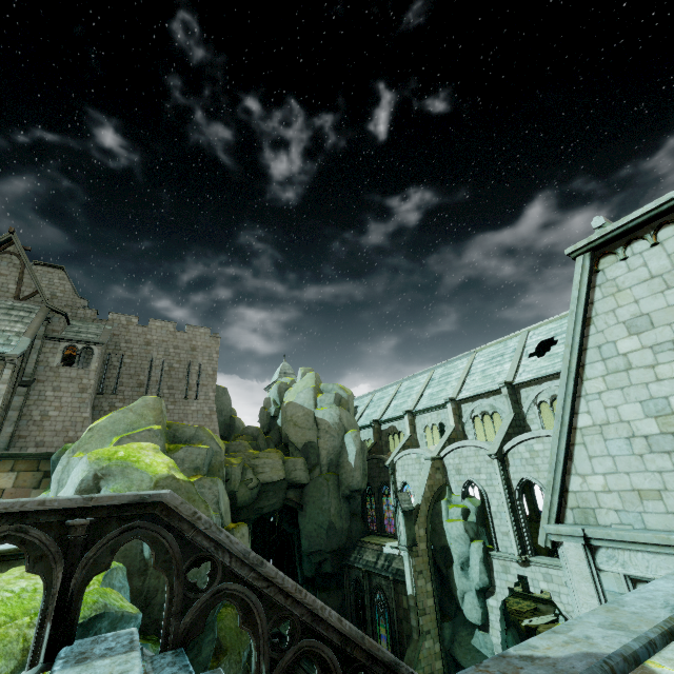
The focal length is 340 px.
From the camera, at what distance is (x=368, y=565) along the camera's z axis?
28.2m

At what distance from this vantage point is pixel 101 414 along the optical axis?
88.7ft

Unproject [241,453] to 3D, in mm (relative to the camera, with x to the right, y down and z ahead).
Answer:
(-8595, 10494, 30391)

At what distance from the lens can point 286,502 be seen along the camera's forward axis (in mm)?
30969

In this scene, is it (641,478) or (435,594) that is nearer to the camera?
(641,478)

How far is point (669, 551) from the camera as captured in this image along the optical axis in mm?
5914

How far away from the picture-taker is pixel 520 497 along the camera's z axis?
22.1 metres

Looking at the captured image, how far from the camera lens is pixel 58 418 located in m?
23.6

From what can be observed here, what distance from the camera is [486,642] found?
22016mm

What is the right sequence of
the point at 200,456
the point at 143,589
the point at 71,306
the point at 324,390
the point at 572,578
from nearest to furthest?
the point at 572,578 → the point at 143,589 → the point at 200,456 → the point at 71,306 → the point at 324,390

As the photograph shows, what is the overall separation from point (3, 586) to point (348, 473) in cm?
2791

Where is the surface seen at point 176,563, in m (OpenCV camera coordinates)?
(-1.58, 2.23, 3.31)

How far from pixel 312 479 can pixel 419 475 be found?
10.1 meters

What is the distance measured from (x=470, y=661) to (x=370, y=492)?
16601 mm

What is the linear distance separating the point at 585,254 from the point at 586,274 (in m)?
0.49

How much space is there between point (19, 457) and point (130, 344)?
1258 centimetres

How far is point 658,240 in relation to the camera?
6953 mm

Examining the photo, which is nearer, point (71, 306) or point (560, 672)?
point (560, 672)

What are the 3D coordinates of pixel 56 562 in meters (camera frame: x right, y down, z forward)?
(-2.42, 1.95, 2.90)

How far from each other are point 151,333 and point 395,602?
98.3 ft

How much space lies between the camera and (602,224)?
10.7 meters

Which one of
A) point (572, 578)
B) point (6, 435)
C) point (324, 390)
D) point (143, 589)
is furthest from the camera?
point (324, 390)

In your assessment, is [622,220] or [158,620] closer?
[622,220]
